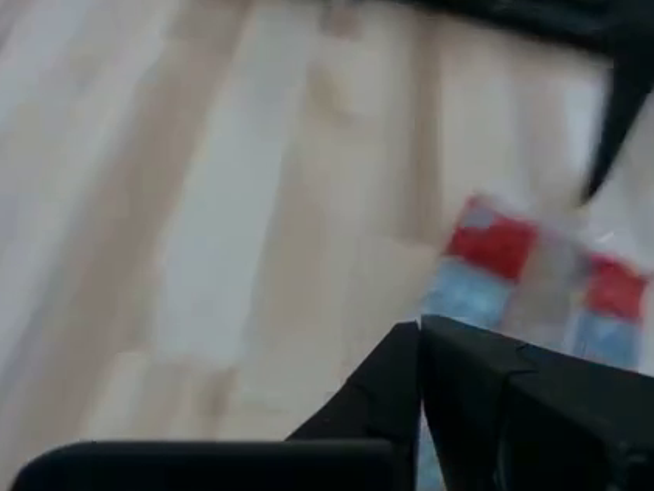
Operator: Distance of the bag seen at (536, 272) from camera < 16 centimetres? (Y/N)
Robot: N
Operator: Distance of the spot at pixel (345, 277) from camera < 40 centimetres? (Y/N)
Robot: Y
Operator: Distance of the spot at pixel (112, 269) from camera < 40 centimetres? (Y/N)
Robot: Y
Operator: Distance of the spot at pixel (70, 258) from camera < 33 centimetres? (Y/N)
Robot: Y
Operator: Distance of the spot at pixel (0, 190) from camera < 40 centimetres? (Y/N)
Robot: Y
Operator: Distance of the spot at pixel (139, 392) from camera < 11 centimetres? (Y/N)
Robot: N
